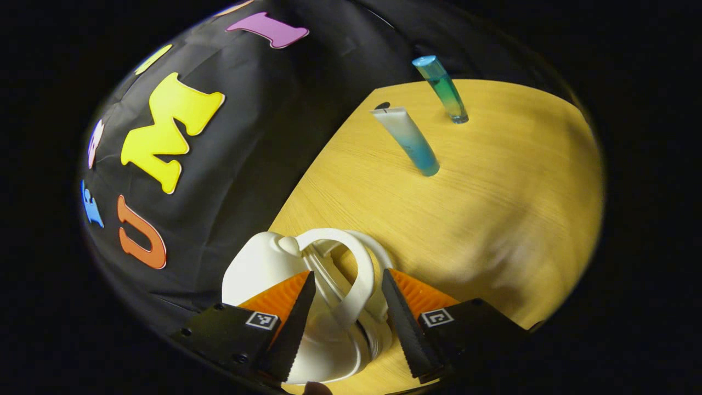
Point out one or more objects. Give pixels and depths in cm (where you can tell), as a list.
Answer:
- white-and-blue tube (408, 140): 18.8 cm
- small white suitcase (258, 266)
- blue-green bottle (445, 90): 19.0 cm
- wooden table (493, 208): 16.6 cm

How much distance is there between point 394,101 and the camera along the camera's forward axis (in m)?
0.42

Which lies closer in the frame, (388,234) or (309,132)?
(388,234)

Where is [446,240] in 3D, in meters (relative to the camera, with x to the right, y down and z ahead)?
(0.124, 0.056, 0.194)

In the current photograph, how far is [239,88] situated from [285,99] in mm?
150

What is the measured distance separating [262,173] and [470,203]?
50.2 cm

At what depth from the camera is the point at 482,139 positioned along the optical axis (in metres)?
0.21

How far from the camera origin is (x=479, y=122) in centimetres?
22.3

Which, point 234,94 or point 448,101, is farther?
point 234,94

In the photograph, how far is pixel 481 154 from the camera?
20.5cm

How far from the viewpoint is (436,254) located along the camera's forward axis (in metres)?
0.19

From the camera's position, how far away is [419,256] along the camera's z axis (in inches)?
8.14

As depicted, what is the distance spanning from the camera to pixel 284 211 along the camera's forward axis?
1.712 feet

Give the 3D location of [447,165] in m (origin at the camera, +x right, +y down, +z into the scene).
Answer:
(0.157, -0.064, 0.241)

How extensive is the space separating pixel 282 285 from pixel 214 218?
48.6 centimetres

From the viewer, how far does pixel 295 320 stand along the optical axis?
0.245 feet

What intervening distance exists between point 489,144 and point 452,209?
146 mm

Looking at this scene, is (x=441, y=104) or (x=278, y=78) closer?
(x=441, y=104)
